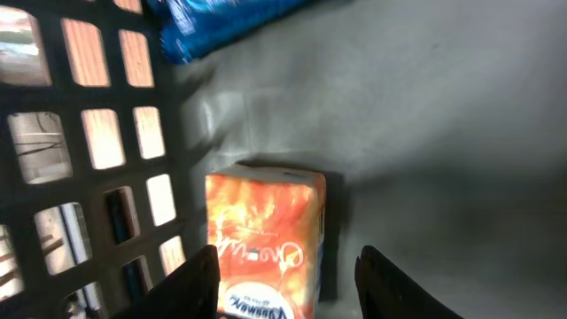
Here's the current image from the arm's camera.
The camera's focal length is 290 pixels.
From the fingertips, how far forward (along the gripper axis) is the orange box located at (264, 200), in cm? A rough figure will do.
approx. 3 cm

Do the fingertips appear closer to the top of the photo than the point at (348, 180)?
no

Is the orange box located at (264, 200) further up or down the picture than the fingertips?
up

